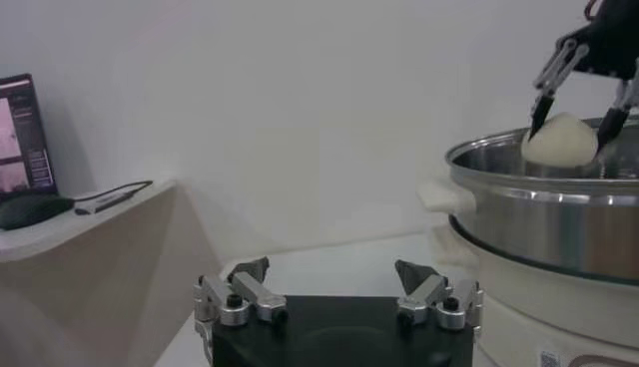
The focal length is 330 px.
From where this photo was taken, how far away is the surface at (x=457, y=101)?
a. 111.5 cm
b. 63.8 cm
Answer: b
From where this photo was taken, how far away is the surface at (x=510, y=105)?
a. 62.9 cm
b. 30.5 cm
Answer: a
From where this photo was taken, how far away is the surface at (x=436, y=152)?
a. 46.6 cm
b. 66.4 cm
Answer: b
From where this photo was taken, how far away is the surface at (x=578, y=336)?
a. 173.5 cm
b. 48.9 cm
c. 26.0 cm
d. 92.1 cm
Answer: c
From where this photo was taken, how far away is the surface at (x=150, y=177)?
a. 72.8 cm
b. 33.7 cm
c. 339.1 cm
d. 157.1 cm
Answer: a
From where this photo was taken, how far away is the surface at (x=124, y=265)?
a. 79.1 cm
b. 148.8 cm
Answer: a
